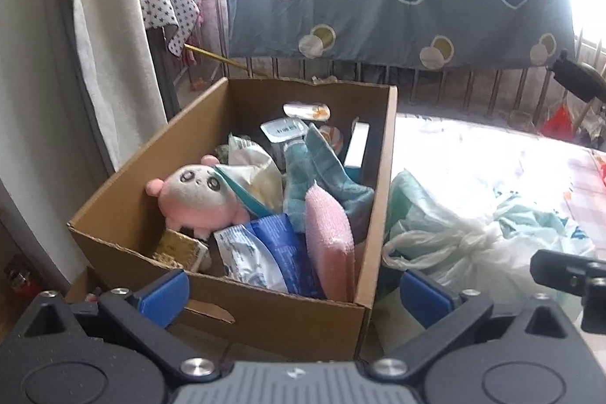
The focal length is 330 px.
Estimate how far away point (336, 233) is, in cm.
25.9
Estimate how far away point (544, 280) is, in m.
0.124
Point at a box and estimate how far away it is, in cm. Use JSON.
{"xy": [117, 230], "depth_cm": 32.0}
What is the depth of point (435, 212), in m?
0.243
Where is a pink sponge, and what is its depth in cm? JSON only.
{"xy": [329, 236], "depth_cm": 25.9}
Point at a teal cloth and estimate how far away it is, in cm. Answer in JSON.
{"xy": [312, 161], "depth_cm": 37.4}
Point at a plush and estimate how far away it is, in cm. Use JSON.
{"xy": [195, 198], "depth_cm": 35.7}
